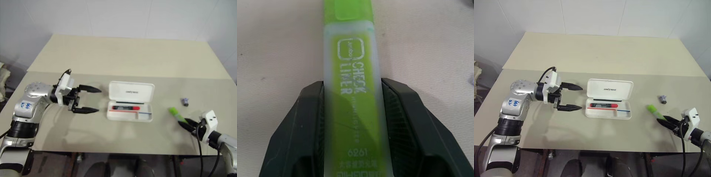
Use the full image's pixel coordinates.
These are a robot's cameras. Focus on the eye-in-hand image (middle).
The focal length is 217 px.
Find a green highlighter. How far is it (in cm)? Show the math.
Pixel: (351, 102)
Edge pixels: (325, 86), (380, 86)
Span in the image = 380 - 325 = 55 px
Real span ~ 2.2 cm
Distance from the camera = focal length * real span / span in the image = 217 * 2.2 / 55 = 8.7 cm
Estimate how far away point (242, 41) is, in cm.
12.7
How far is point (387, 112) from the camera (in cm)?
8.0
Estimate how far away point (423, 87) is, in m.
0.106
